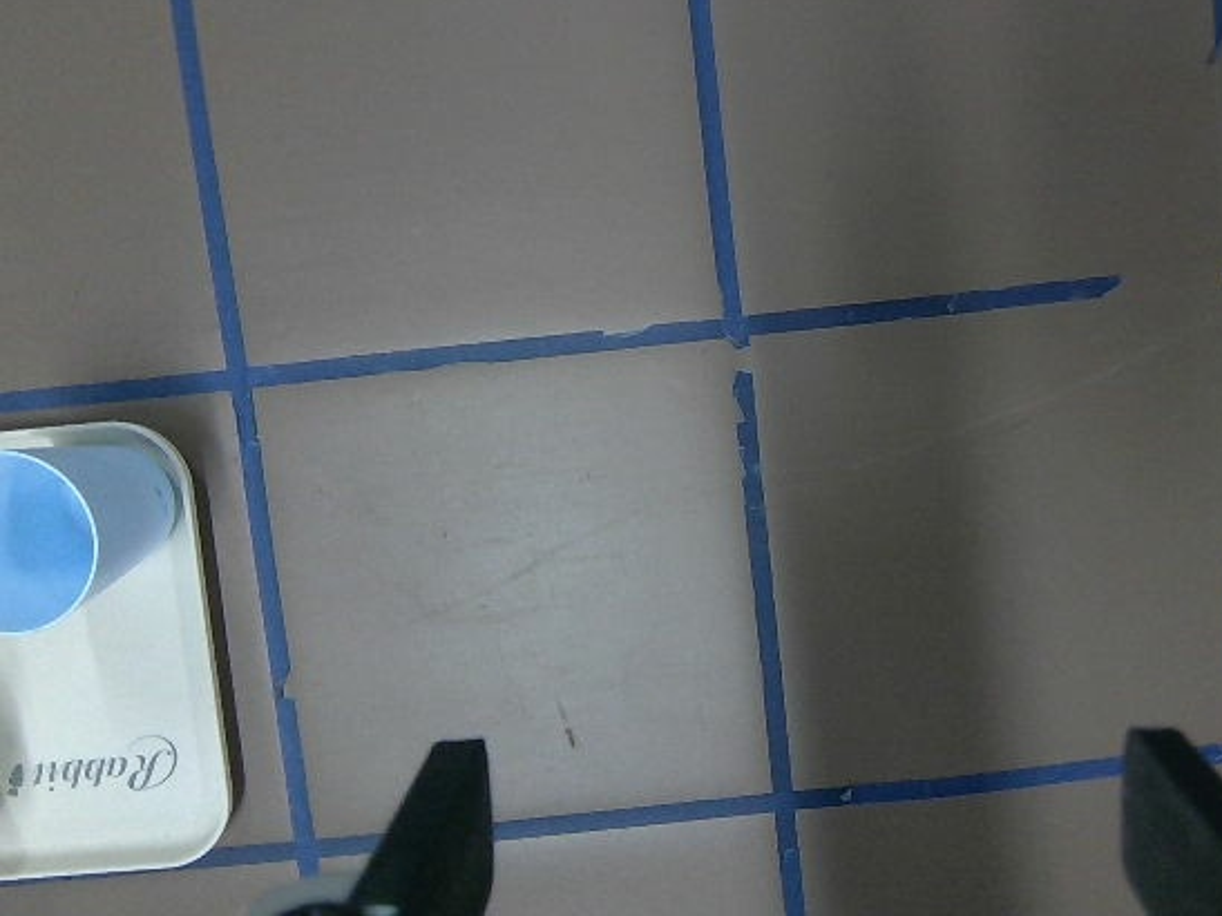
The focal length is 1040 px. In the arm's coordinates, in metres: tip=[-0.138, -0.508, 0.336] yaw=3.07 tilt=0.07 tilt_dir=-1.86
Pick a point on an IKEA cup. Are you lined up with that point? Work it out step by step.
IKEA cup: pixel (56, 541)
Spot straight below the gripper: (743, 467)
Error right in the image ≈ -0.307 m
Error up in the image ≈ -0.021 m
Image right, in the arm's axes = (cos(yaw), sin(yaw)) = (cos(3.07), sin(3.07)) = (-0.997, 0.072)
Image up, in the arm's axes = (-sin(yaw), cos(yaw)) = (-0.072, -0.997)
Move = error right × image right + error up × image up = -0.307 × (-0.997, 0.072) + (-0.021) × (-0.072, -0.997) = (0.308, -0.001) m
New position = tip + move = (-0.138, -0.508) + (0.308, -0.001) = (0.170, -0.509) m
Distance to move = √(0.308² + (-0.001)²) = 0.308 m
Lined up (within 0.02 m)? 0.308 ≥ 0.02, so no
